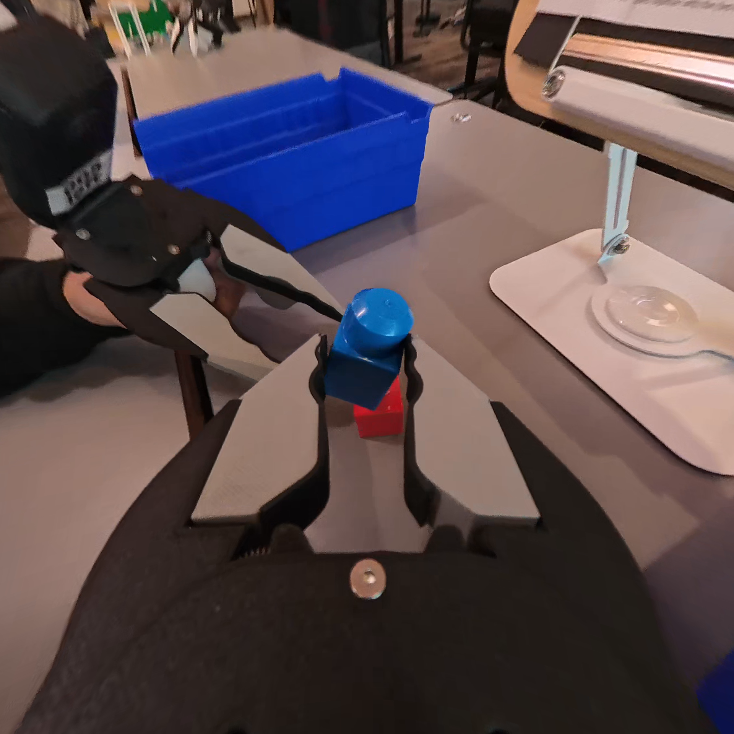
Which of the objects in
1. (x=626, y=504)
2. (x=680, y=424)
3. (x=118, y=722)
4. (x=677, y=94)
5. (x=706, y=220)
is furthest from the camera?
(x=706, y=220)

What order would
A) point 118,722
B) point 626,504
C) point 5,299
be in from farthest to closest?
point 5,299
point 626,504
point 118,722

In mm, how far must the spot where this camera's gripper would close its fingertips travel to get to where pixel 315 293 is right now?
79

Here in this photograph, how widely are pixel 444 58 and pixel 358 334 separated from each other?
15.946 ft

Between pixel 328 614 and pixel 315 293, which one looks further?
pixel 315 293

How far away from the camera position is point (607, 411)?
219 millimetres

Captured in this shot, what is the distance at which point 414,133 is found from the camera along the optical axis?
0.320 metres

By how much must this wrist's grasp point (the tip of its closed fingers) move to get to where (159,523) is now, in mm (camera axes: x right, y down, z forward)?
(-41, 46, -92)

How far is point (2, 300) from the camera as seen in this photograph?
22.9 centimetres

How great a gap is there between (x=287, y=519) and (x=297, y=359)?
0.059 m

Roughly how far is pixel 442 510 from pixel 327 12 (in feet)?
6.855

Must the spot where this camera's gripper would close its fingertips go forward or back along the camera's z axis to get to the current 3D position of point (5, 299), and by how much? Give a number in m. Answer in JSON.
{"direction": "forward", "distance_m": 0.076}

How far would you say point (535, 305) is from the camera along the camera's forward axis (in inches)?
10.93

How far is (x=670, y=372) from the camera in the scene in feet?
0.748

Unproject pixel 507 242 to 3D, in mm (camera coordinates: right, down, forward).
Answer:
(154, -137, 337)

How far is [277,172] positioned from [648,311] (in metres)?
0.341

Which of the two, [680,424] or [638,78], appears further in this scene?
[680,424]

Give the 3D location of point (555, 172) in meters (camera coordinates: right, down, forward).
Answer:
(0.252, -0.260, 0.412)

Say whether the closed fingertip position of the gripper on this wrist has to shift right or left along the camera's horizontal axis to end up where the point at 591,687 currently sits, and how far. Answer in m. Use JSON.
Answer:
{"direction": "right", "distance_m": 0.029}

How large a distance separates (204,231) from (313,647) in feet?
0.729

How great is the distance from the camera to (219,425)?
3.31 inches

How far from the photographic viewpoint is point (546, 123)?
6.430ft

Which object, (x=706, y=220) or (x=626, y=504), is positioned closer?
(x=626, y=504)

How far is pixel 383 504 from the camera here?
0.646ft

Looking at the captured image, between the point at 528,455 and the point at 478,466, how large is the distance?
1.4cm

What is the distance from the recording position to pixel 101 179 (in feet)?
0.550

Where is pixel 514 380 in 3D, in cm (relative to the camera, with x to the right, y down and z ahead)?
(11.5, 1.1, 24.0)
